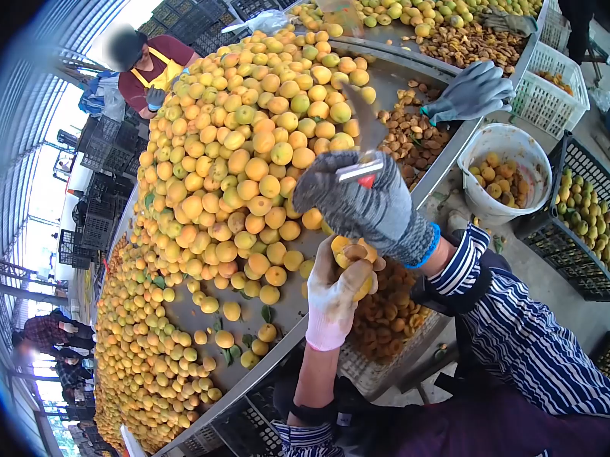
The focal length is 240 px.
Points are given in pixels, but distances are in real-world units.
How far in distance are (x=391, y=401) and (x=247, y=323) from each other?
2.011 feet

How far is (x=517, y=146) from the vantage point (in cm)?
45.1

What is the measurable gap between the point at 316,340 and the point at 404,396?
654mm

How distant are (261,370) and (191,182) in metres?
0.456

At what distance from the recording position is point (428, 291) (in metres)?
0.245

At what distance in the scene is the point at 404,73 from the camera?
0.442 m

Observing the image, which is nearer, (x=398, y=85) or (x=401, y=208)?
(x=401, y=208)

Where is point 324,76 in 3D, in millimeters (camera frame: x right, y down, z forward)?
(38, -356, 462)

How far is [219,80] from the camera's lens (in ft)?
1.583

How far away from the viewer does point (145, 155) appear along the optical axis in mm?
526

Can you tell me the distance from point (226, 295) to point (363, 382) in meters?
0.440

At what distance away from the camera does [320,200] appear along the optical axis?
161mm

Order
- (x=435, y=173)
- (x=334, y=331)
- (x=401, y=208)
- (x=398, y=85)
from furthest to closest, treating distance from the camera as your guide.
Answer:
(x=398, y=85) → (x=435, y=173) → (x=334, y=331) → (x=401, y=208)

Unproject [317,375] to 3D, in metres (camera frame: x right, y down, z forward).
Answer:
(0.014, 0.195, 0.265)

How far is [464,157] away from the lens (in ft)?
1.682

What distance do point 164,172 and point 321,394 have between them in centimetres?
60.1

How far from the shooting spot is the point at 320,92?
488 mm

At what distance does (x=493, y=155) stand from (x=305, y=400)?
826 mm

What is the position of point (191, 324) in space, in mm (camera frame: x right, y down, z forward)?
(-349, 288, 609)

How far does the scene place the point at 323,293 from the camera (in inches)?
10.21

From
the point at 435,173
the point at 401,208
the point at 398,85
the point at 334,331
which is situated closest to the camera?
the point at 401,208
